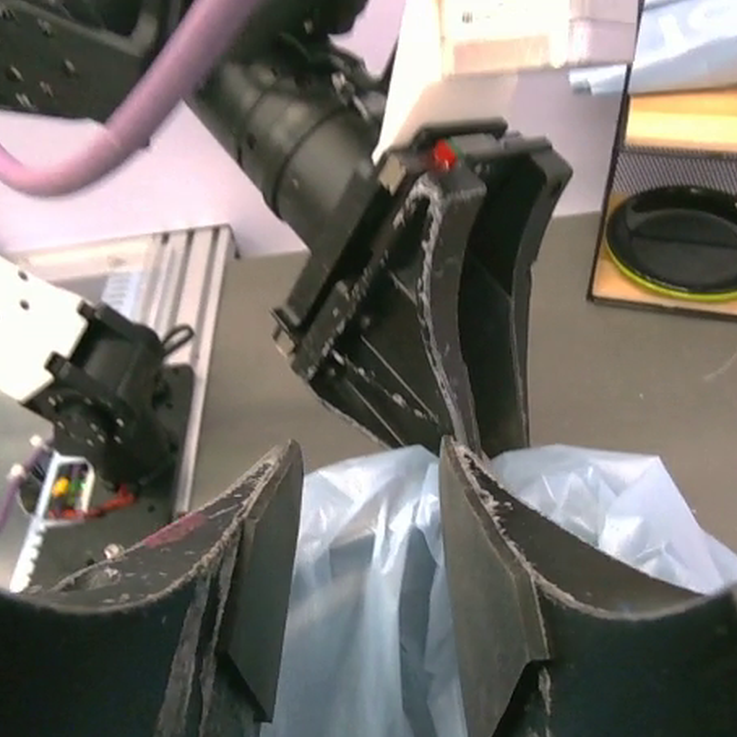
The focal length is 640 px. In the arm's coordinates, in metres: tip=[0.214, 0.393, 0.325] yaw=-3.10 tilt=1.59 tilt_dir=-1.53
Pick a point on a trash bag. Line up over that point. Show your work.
Trash bag: at (370, 666)
Where the gripper would land: (390, 570)
Offset right in the image ≈ -0.007 m
Offset up in the image ≈ -0.023 m
Image right, in the arm's axes = (cos(yaw), sin(yaw)) = (cos(-3.10), sin(-3.10)) = (-0.999, -0.042)
Image up, in the arm's axes = (-sin(yaw), cos(yaw)) = (0.042, -0.999)
Move = offset right × image right + offset up × image up = -0.007 × (-0.999, -0.042) + (-0.023) × (0.042, -0.999) = (0.006, 0.023) m
New position = tip + move = (0.214, 0.393) + (0.006, 0.023) = (0.220, 0.416) m
Distance to move = √(0.006² + 0.023²) = 0.024 m
Already lined up (within 0.02 m)? 0.024 ≥ 0.02, so no
